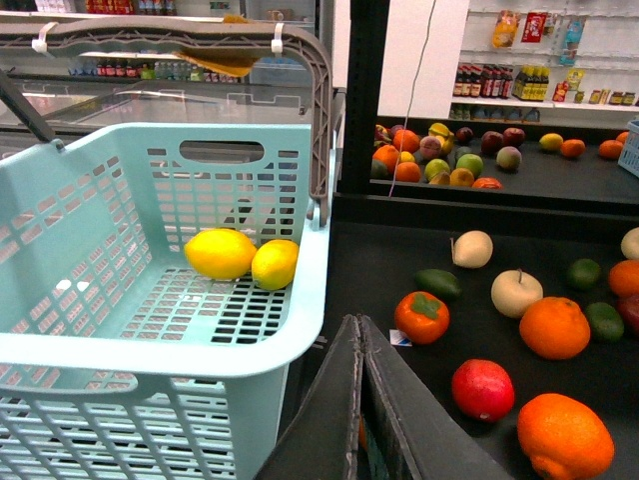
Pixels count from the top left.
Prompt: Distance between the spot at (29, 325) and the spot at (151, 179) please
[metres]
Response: 0.223 metres.

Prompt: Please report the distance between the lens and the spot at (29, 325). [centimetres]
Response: 33.5 centimetres.

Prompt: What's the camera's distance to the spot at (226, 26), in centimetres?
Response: 25.9 centimetres.

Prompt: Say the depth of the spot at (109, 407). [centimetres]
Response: 21.3 centimetres.

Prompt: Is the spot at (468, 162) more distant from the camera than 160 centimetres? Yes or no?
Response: No.

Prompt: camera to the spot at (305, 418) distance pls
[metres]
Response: 0.065 metres.

